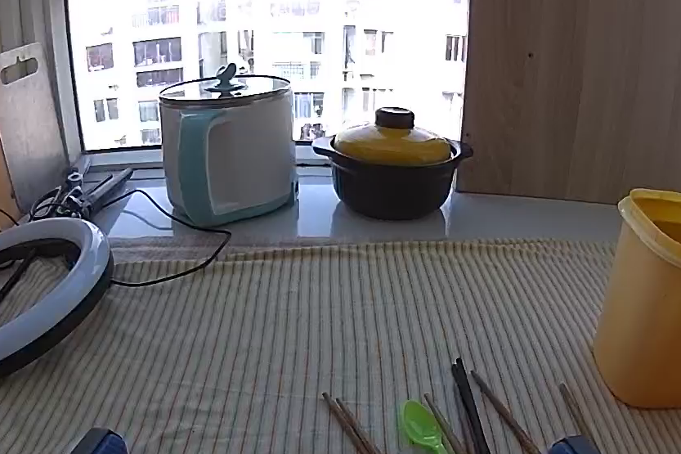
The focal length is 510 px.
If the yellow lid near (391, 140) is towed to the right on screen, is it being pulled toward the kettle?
No.
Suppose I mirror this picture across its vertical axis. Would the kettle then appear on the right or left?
Right.
